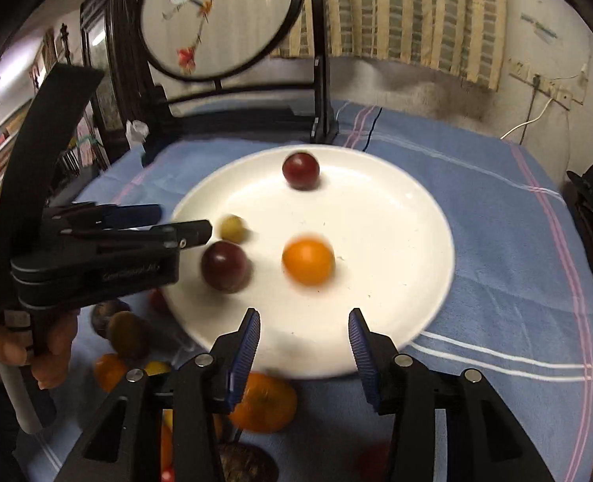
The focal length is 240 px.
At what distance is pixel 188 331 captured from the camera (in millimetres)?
138

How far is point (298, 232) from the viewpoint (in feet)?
0.755

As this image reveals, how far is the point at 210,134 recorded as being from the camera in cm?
42.6

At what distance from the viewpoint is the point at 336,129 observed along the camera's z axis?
38.1cm

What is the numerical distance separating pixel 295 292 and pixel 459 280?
0.491ft

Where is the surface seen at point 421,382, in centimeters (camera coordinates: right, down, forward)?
(3.7, 4.2, 5.7)

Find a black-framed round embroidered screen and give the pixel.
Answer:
(217, 28)

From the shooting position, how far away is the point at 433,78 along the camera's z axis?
2.176 feet

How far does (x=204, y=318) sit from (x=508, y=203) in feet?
1.285

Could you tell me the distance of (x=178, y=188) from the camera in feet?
1.039

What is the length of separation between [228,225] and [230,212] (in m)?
0.044

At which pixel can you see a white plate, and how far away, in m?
(382, 229), 0.223 m

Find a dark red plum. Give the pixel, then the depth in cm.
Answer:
[225,266], 17.5 cm

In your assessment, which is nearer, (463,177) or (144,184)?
(463,177)

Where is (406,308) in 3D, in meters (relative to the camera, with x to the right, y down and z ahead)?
(0.079, 0.048, 0.157)

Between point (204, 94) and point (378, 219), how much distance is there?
346 mm

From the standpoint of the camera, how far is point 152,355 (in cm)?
15.9

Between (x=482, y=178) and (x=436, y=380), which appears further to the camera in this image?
(x=482, y=178)

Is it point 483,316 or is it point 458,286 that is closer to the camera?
point 483,316

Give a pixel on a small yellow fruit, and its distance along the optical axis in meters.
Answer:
(233, 228), 0.217 meters

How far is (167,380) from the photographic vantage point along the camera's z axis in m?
0.066
